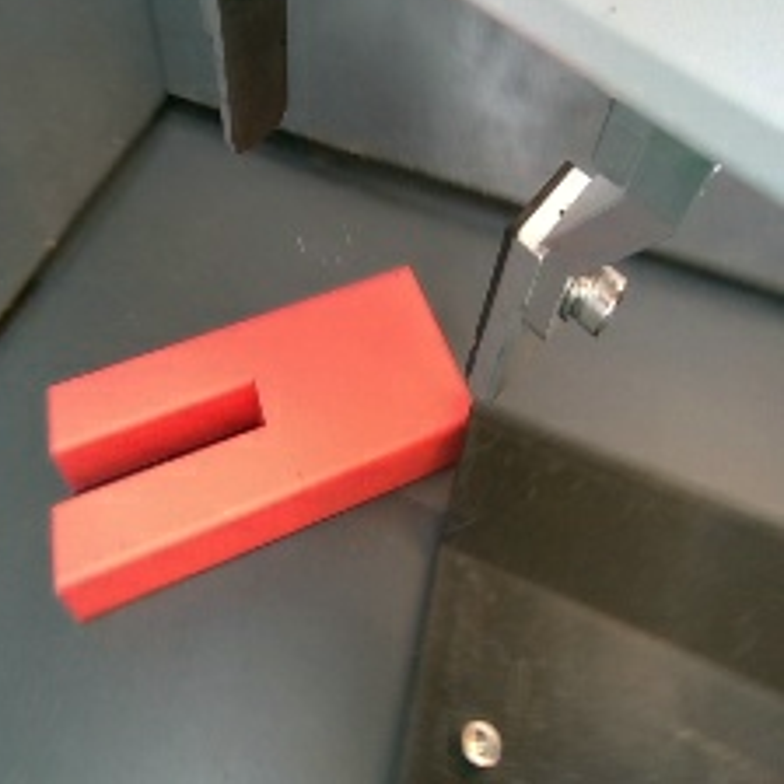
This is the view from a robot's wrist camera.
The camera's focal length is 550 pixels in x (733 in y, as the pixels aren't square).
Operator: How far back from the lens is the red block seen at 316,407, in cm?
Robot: 20.5 cm.
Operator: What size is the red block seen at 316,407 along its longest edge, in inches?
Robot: 5.9 in.
